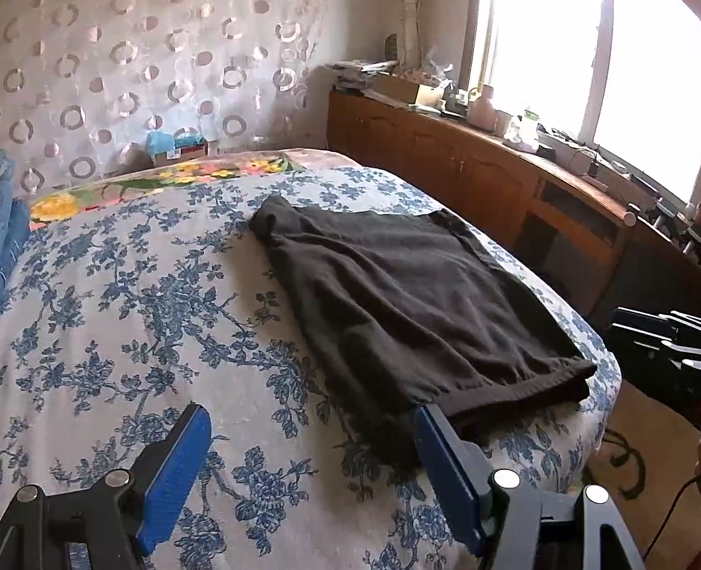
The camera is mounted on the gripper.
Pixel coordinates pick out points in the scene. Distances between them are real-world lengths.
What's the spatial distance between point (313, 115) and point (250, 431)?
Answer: 2206 mm
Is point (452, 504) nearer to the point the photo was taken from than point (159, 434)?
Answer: yep
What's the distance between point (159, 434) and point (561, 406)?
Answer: 265 mm
